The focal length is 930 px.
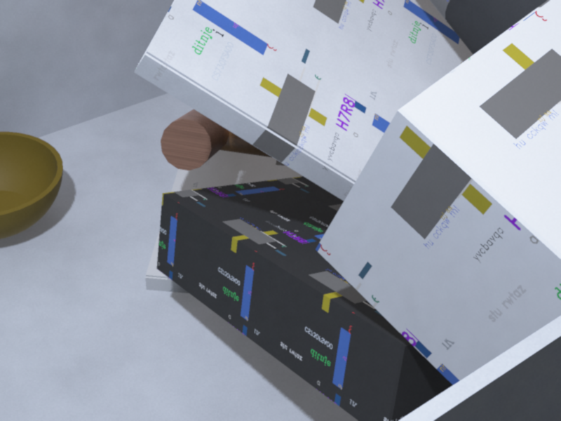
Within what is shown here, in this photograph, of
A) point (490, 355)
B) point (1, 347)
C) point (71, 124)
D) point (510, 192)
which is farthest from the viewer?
point (71, 124)

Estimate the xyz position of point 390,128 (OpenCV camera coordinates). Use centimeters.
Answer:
(3.1, -2.3, 26.3)

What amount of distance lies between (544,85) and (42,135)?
1.273 ft

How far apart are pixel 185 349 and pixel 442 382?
0.154m

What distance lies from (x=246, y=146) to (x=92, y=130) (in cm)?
13.1

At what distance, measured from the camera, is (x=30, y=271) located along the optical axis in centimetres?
48.9

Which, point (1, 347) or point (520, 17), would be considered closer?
point (520, 17)

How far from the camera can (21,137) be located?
1.746 ft

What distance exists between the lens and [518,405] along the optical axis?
0.768 feet

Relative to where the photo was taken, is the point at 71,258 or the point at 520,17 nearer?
the point at 520,17

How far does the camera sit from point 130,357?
0.443 metres

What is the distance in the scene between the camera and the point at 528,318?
264mm

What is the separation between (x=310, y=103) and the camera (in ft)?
1.225

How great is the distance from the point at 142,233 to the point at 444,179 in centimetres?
28.7

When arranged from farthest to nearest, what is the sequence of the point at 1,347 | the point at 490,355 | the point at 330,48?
the point at 1,347 > the point at 330,48 > the point at 490,355

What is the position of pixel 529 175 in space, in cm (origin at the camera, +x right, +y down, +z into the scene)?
(6.8, -1.0, 25.6)

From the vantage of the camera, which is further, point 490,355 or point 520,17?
point 520,17

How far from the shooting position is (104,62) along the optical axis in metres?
0.591

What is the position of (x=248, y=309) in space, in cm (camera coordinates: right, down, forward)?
(-1.3, 4.1, 38.6)

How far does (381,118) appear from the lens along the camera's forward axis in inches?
15.43

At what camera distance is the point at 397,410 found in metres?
0.325

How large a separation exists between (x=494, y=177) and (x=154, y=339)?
0.802ft

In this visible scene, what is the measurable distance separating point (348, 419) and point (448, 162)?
0.644ft
